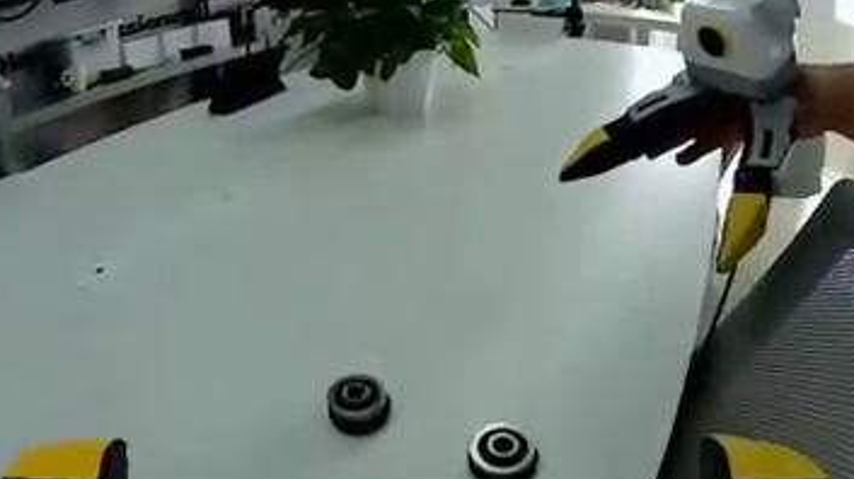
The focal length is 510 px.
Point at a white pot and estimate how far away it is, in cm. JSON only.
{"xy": [400, 97], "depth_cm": 95.5}
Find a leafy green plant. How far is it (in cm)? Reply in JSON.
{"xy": [366, 22], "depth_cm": 85.7}
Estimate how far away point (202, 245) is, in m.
0.556
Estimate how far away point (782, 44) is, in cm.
25.5
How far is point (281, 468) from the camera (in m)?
0.297
